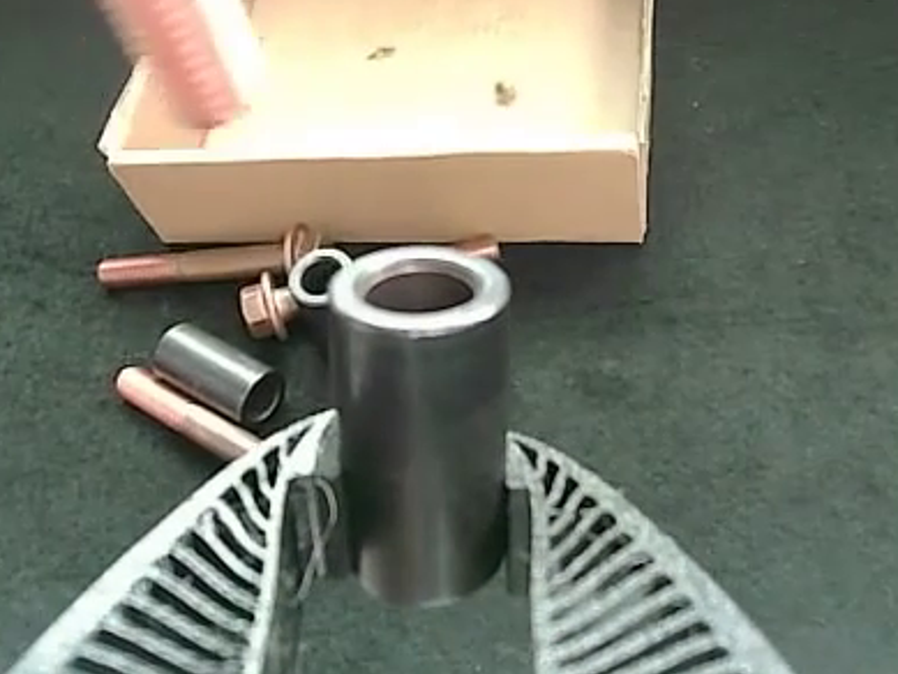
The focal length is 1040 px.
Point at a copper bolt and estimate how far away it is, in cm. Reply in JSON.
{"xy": [232, 261], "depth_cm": 31.1}
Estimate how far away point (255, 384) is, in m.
0.28
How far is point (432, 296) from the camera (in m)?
0.12
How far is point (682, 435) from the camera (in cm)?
26.7
